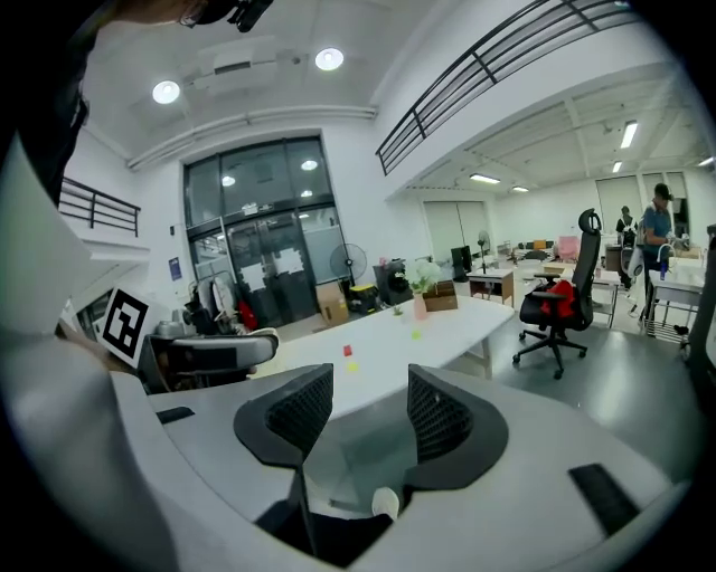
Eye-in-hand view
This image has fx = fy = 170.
the spot at pixel (265, 196)–the spot at pixel (387, 291) distance (feet): 11.4
the spot at pixel (468, 177) / the spot at pixel (388, 129) distance (feet): 7.4
3D distance between the spot at pixel (324, 139) and the spot at pixel (349, 263) (feet): 10.4
the spot at pixel (265, 196) depth estimate (feet): 10.7
camera-to-spot at pixel (212, 306) distance (feet): 8.2
